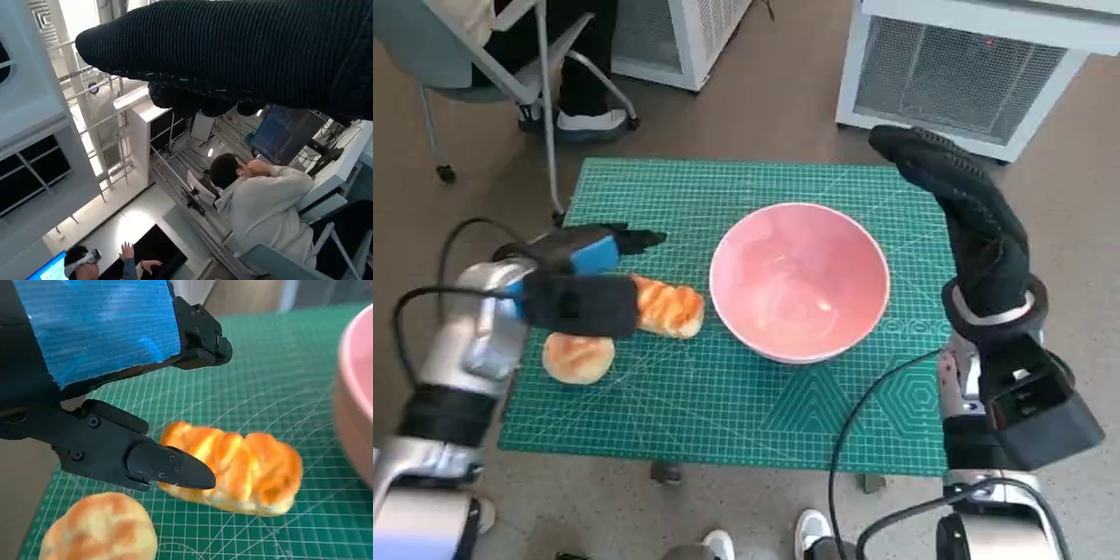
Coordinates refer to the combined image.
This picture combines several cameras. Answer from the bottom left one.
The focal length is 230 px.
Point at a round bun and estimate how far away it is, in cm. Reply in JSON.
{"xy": [99, 531], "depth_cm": 14.1}
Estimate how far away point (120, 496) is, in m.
0.159
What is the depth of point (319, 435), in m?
0.214
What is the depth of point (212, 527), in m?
0.178
